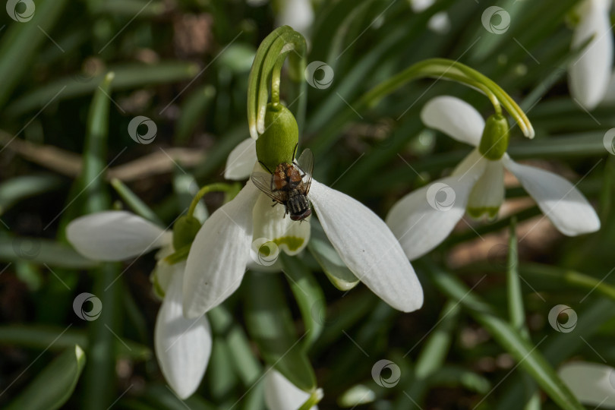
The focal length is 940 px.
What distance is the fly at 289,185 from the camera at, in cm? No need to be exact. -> 10
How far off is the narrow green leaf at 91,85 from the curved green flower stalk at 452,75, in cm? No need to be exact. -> 7
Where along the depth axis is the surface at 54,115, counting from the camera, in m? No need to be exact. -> 0.18
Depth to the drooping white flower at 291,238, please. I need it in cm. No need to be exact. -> 11
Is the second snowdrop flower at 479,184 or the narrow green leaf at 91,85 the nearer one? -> second snowdrop flower
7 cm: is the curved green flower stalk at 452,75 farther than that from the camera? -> yes
